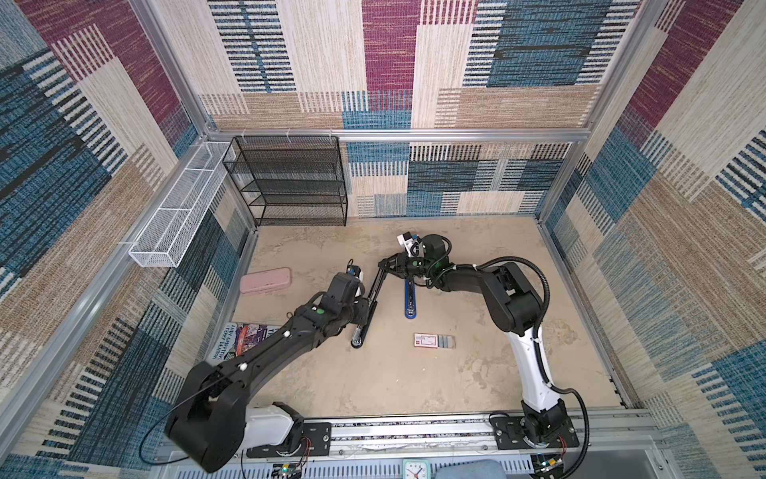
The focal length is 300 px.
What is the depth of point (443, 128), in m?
0.987
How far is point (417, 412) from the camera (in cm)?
79.1
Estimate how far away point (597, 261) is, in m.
0.976
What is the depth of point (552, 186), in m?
1.154
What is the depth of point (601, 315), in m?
0.961
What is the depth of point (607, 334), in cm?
93.5
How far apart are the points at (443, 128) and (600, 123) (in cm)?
48.6
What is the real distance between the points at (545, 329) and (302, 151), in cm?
97.7
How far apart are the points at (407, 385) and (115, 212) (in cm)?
79.9
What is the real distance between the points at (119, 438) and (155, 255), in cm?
38.5
